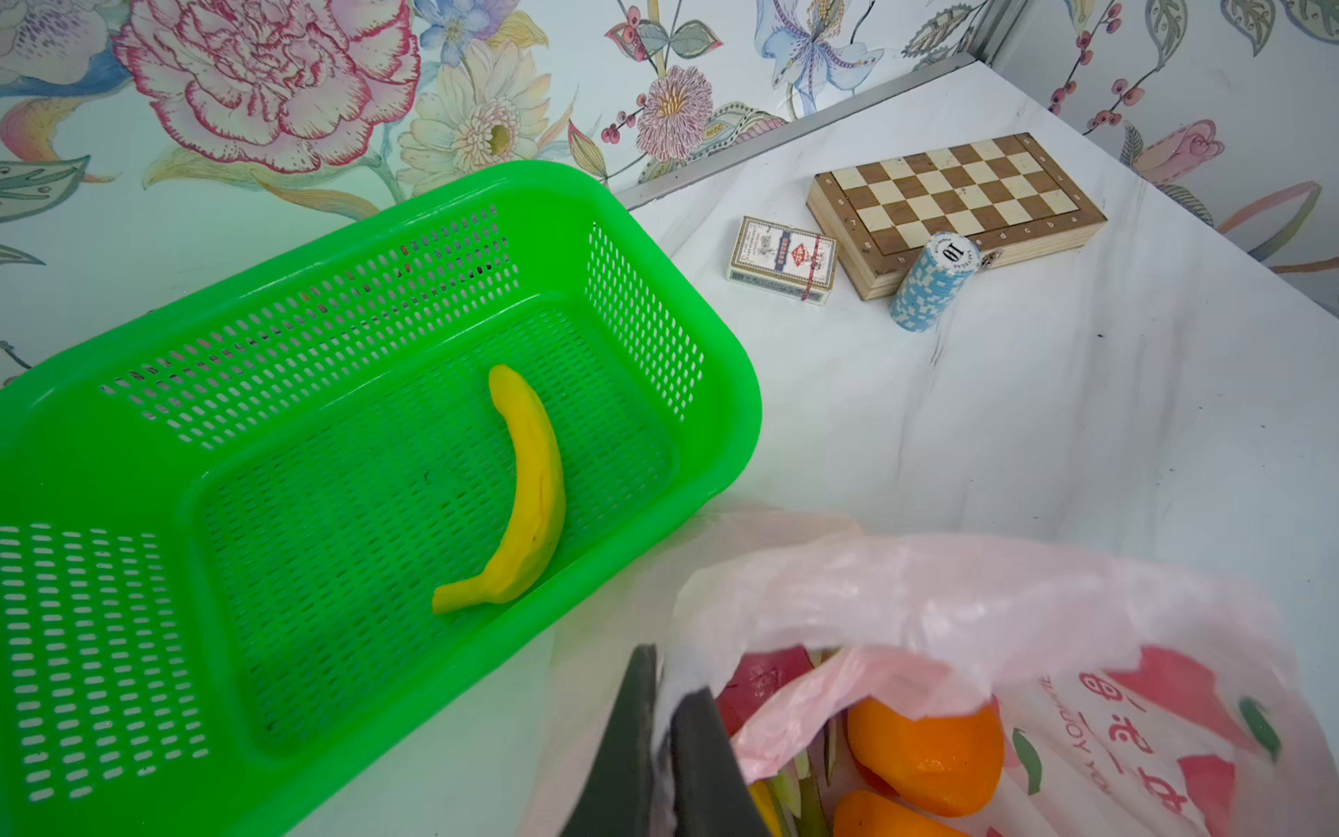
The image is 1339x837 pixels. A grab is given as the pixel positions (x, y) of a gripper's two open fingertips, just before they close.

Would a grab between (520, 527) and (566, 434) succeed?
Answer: No

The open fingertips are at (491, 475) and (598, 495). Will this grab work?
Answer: Yes

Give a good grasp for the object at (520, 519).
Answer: [[507, 486], [584, 497]]

